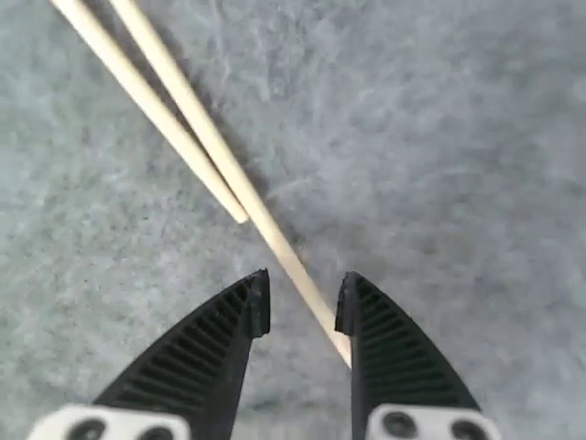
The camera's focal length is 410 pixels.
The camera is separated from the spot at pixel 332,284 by 14.6 centimetres.
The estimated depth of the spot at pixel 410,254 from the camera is 14.5 centimetres.
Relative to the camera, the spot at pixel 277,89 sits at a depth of 12.4 centimetres.
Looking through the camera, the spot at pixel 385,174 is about 13.6 centimetres away.
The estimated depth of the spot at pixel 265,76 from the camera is 12.2 centimetres.
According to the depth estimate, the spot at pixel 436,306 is 15.3 centimetres from the camera.
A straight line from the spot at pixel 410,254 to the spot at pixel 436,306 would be 2.4 centimetres long.
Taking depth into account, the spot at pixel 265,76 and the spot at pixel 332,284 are 7.3 centimetres apart.
